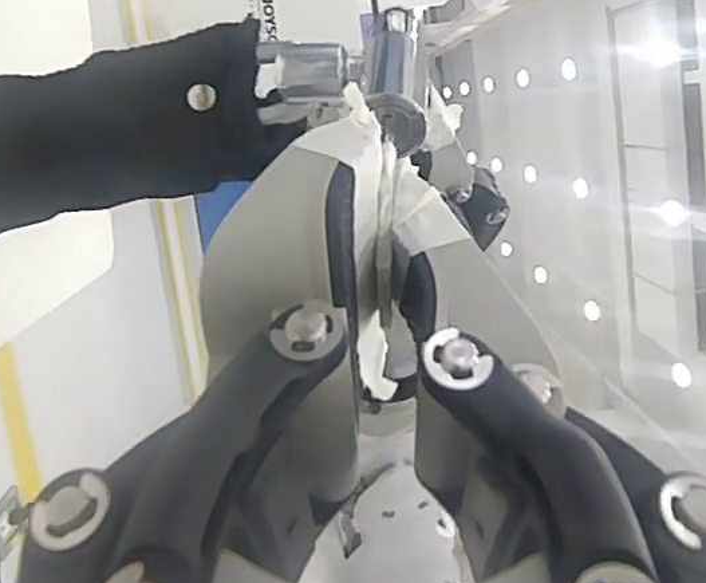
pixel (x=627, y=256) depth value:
605.4 cm.
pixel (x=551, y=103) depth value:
668.2 cm.
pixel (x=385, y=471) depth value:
34.9 cm.
